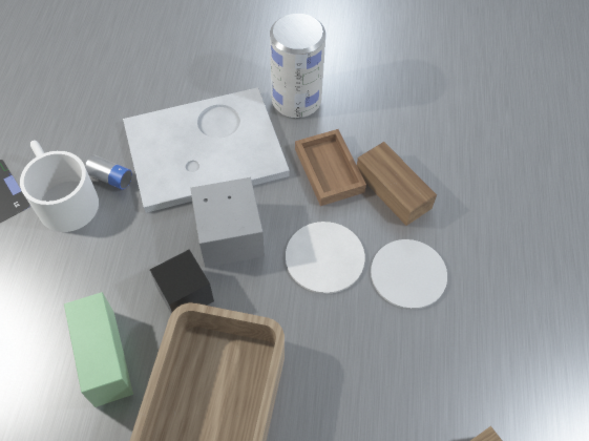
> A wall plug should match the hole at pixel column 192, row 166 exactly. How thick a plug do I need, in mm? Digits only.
18
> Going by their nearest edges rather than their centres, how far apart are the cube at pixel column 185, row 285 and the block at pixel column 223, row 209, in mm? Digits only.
11
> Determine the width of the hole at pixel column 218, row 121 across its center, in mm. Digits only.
55
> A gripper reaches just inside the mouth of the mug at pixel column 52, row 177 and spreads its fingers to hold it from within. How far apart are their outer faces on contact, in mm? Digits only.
64
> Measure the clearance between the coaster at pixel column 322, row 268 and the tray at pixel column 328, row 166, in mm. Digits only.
24
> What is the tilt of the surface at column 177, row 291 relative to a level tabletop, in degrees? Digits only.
0
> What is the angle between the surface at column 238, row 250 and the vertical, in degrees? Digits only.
0
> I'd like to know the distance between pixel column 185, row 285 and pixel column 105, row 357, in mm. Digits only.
107
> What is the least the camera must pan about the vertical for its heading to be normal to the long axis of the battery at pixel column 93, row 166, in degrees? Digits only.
25
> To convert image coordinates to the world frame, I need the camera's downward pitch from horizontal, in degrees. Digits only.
59
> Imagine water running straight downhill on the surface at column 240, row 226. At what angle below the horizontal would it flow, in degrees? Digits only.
0
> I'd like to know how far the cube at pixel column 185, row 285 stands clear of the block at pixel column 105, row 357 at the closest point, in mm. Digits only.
52
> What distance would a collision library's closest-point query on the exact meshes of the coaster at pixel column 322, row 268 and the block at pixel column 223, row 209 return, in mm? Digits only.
24
